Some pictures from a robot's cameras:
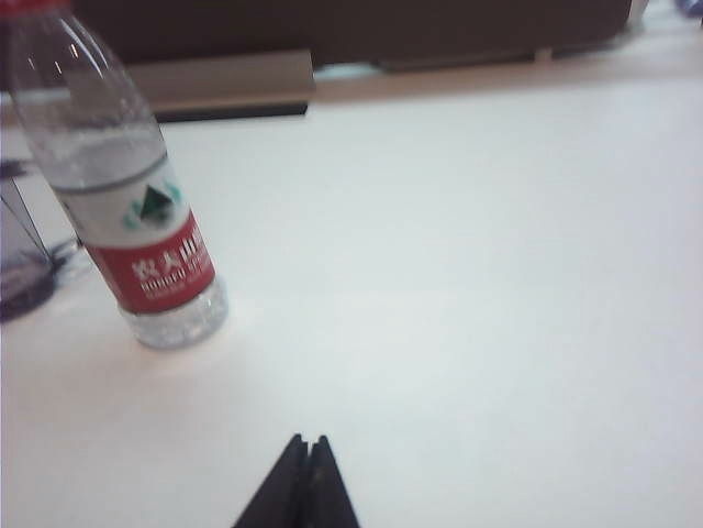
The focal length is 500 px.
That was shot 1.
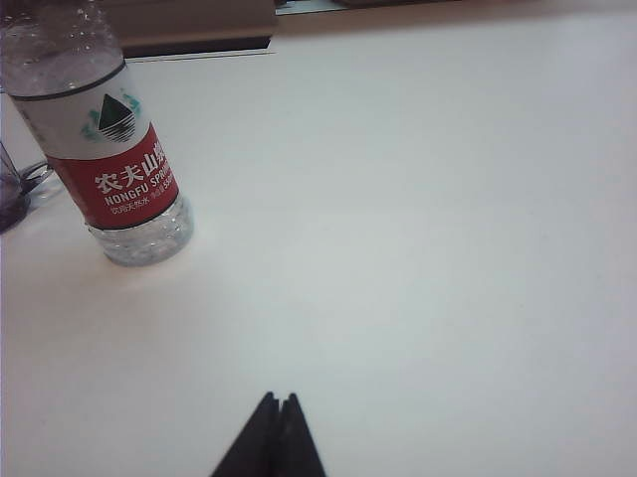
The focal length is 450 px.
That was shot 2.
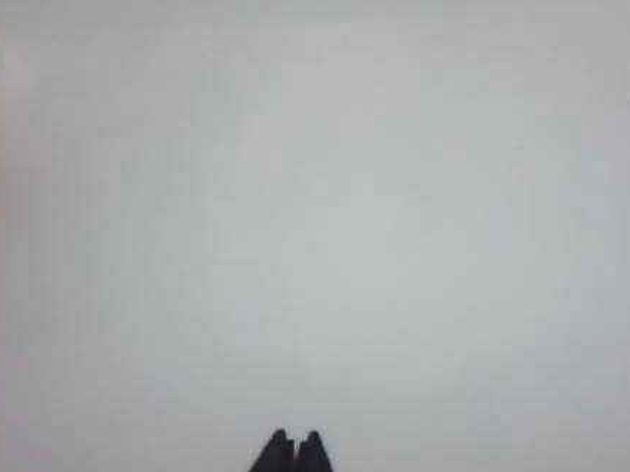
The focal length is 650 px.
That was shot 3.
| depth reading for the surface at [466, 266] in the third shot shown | 212 mm. |
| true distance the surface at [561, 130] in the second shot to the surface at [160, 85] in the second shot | 438 mm. |
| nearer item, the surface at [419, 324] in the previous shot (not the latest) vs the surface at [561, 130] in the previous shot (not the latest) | The surface at [419, 324] in the previous shot (not the latest). |
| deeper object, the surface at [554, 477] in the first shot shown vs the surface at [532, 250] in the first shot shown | The surface at [532, 250] in the first shot shown. |
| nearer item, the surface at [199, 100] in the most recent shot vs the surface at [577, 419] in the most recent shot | The surface at [577, 419] in the most recent shot. |
